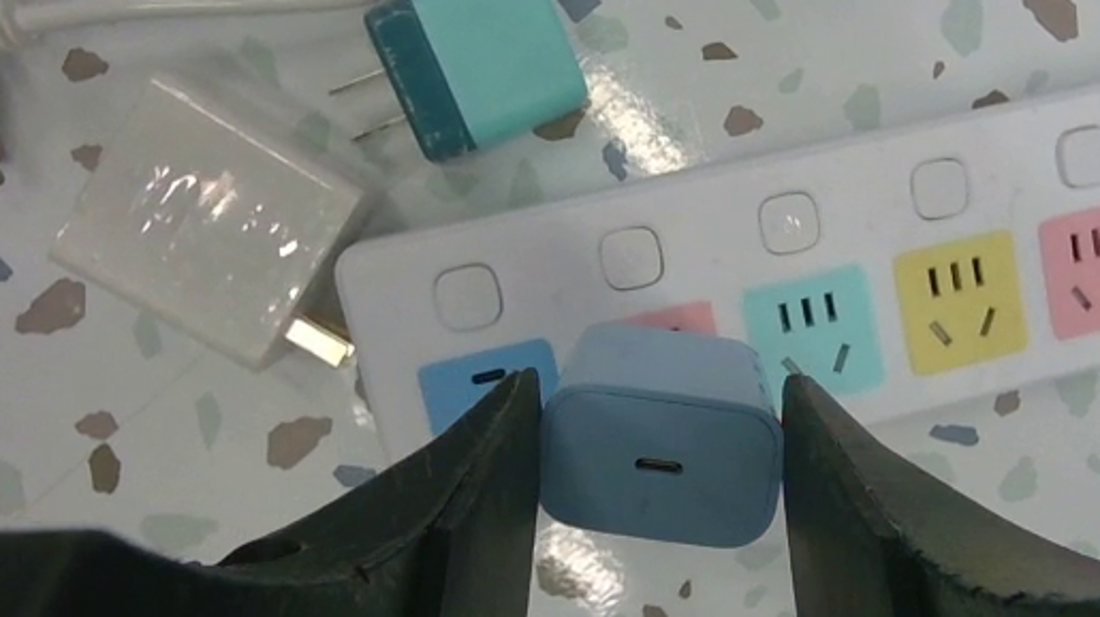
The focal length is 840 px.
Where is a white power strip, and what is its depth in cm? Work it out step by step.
Pixel: (913, 270)
Endpoints: (830, 144), (887, 417)
Span in pixels = √((887 - 830)² + (417 - 144)²) = 279 px
Physical span ≈ 7.5 cm
Distance from the camera = focal length · physical span / span in pixels = 840 · 7.5 / 279 = 22.6 cm
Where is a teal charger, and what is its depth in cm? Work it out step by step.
Pixel: (475, 52)
Endpoints: (396, 89), (560, 22)
Span in pixels = √((560 - 396)² + (89 - 22)²) = 177 px
Physical span ≈ 4.4 cm
Distance from the camera = focal length · physical span / span in pixels = 840 · 4.4 / 177 = 20.9 cm
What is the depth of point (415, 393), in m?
0.209
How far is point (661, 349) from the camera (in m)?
0.167
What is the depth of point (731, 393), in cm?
14.6
